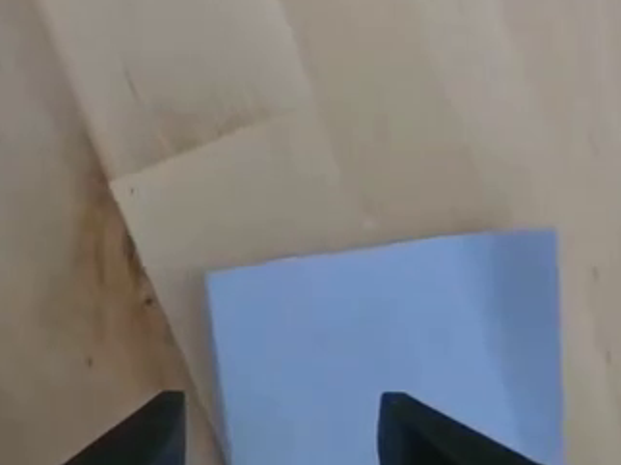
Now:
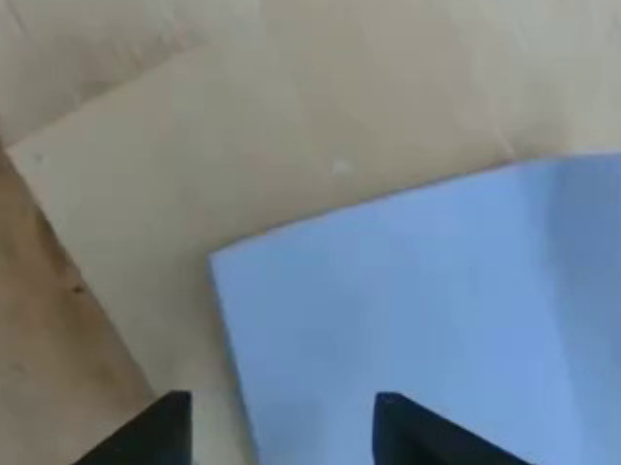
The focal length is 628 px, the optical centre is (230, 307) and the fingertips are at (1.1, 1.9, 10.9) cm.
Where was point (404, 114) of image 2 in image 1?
[417, 184]
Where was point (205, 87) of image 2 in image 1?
[267, 151]
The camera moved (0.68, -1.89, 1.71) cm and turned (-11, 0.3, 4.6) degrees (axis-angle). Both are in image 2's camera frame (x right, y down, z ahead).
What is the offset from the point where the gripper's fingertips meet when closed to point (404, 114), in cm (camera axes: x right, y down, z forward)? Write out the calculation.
Same point in image 1: (417, 184)
Lens distortion: small
With the camera's turn undone = (417, 184) rotated by (11, -0.3, -4.6) degrees = (409, 37)
Shift in y = 37 - 114 = -77 px
Pixels from centre = 37 - 307 = -270 px
Depth = (focal length * move down - pixels from centre * move ahead) / shift = (628 * (-1.89) - (-270) * 1.71) / (-77) = (-1186.92 - (-461.7)) / (-77) = -725.22 / (-77) = 9.4 cm
Right of the camera = (x - centre x) * depth / focal length = (404 - 230) * 9.4 / 628 = 2.6 cm
Down from the camera = (y - centre y) * depth / focal length = (114 - 307) * 9.4 / 628 = -2.9 cm
From the fingertips = (right, down, depth) - fingertips = (2.6, -2.9, 9.4) - (1.1, 1.9, 10.9) = (1.5, -4.8, -1.5) cm
Would the fingertips close on that exact spot? no
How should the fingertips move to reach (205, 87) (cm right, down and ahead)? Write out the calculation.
Same point in image 1: (267, 151)
Lens distortion: small
With the camera's turn undone = (267, 151) rotated by (11, -0.3, -4.6) degrees = (248, 12)
Shift in y = 12 - 87 = -75 px
Pixels from centre = 12 - 307 = -295 px
Depth = (focal length * move down - pixels from centre * move ahead) / shift = (628 * (-1.89) - (-295) * 1.71) / (-75) = (-1186.92 - (-504.45)) / (-75) = -682.47 / (-75) = 9.1 cm
Right of the camera = (x - centre x) * depth / focal length = (205 - 230) * 9.1 / 628 = -0.4 cm
Down from the camera = (y - centre y) * depth / focal length = (87 - 307) * 9.1 / 628 = -3.2 cm
From the fingertips = (right, down, depth) - fingertips = (-0.4, -3.2, 9.1) - (1.1, 1.9, 10.9) = (-1.5, -5.1, -1.8) cm
Would the fingertips close on that exact spot? no
